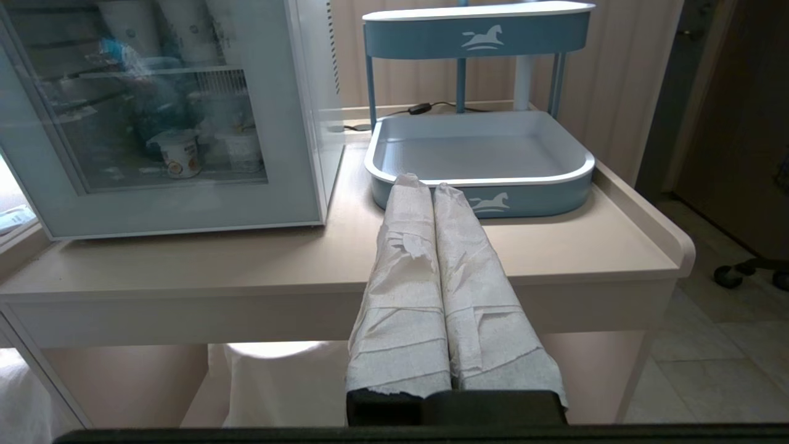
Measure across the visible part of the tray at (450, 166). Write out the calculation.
Real size ~ 32.9 cm
Endpoints: (367, 169), (594, 161)
Size in the image = sqrt((594 - 367)**2 + (169 - 161)**2) = 227 px
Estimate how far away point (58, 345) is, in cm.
53.3
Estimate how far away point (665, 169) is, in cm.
223.8
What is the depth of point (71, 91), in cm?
47.5
